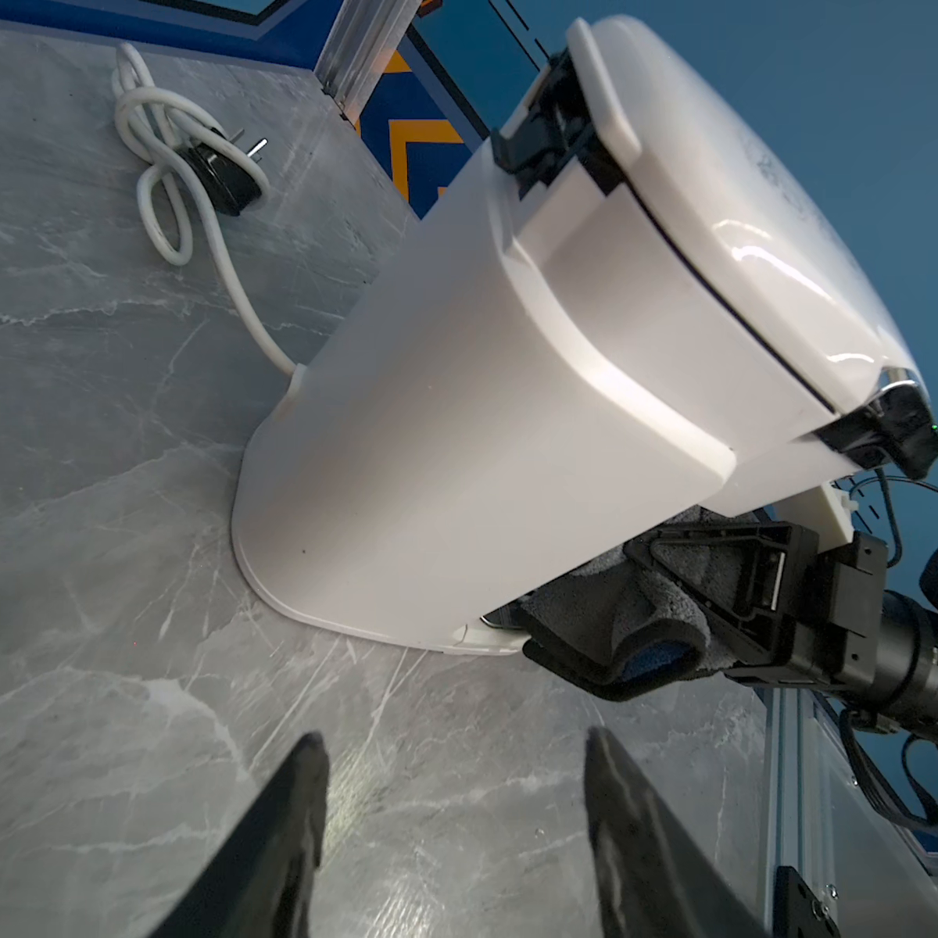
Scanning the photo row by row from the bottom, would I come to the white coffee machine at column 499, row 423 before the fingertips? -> no
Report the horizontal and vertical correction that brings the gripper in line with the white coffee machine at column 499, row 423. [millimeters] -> 11 right, 28 up
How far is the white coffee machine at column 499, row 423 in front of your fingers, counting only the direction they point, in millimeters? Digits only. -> 80
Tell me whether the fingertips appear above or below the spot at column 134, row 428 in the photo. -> below
